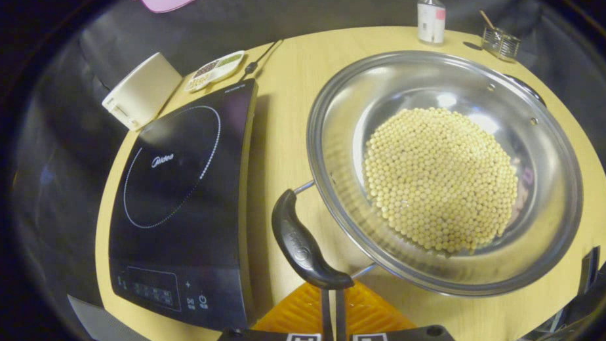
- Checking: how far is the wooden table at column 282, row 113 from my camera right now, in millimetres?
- 303 mm
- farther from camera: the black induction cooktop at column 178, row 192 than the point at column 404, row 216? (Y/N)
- Y
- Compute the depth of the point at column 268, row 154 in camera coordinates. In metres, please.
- 0.269 m
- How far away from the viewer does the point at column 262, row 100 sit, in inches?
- 13.3 in
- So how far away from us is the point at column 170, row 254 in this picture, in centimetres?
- 17.4 cm
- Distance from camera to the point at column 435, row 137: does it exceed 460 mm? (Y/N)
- N
